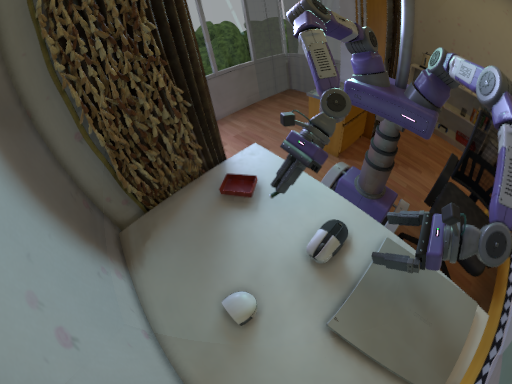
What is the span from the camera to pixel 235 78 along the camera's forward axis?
2.330m

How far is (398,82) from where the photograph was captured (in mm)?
538

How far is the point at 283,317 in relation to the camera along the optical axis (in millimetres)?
333

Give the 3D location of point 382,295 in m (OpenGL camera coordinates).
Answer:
(0.260, -0.213, -0.302)

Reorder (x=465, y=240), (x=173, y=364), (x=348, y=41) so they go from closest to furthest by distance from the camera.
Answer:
(x=465, y=240) → (x=173, y=364) → (x=348, y=41)

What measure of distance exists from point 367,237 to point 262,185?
328 mm

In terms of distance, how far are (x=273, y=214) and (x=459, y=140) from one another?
2986 mm

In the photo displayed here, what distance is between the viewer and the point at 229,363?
0.910 ft

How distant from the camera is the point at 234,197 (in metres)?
0.562

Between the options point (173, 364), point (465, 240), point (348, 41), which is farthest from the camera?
point (348, 41)

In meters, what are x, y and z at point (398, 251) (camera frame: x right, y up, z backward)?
(0.331, -0.138, -0.354)

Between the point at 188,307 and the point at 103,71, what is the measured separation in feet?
1.949

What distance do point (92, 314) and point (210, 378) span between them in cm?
25.5

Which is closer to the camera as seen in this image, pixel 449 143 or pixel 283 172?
pixel 283 172

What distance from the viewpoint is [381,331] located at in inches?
10.01

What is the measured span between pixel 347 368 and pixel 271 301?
22.0 centimetres

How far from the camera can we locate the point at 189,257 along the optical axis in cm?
45.2

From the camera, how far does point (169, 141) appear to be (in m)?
0.498

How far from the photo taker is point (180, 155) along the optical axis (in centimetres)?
55.1

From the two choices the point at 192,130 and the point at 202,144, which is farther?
the point at 202,144

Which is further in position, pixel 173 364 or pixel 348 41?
pixel 348 41

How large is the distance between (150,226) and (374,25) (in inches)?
81.66

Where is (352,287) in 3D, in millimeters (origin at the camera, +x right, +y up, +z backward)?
(206, -203, -346)
